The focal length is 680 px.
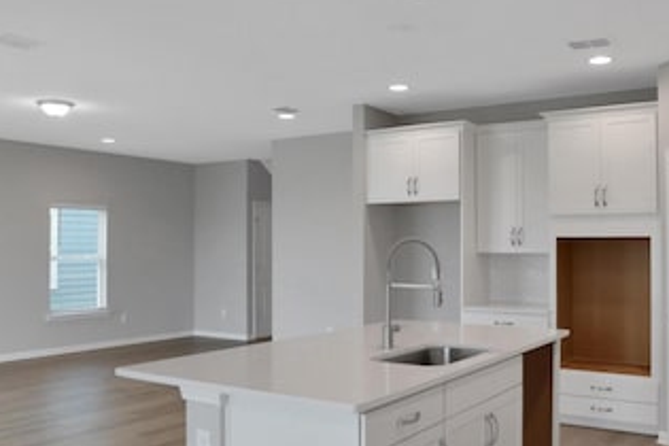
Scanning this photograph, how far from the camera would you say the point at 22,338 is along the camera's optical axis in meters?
8.54

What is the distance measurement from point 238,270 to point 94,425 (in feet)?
16.3

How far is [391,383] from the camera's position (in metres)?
2.40

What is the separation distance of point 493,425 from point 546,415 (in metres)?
1.01

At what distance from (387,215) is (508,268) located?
1248mm

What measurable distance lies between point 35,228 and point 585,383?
678 centimetres

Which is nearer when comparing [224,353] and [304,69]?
[224,353]

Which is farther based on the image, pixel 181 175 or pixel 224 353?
pixel 181 175

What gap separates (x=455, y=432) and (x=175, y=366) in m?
1.14

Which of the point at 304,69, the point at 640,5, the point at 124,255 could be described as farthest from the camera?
the point at 124,255

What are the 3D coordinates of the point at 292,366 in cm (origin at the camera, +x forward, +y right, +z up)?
(271, -16, -57)

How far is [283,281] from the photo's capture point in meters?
8.06

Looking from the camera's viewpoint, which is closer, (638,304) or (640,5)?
(640,5)

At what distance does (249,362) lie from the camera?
109 inches

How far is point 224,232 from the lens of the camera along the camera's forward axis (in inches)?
407

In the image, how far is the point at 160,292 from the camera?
10145 mm

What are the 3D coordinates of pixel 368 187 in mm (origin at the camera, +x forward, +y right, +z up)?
(6211, 318, 316)

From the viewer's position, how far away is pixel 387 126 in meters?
6.50

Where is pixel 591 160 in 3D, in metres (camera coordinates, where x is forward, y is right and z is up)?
(5.06, 1.94, 0.47)

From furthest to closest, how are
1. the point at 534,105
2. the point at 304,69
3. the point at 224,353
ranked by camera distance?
the point at 534,105
the point at 304,69
the point at 224,353

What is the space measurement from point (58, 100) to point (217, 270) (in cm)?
474

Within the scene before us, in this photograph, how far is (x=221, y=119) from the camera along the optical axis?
22.8 feet

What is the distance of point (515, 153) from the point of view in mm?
5698
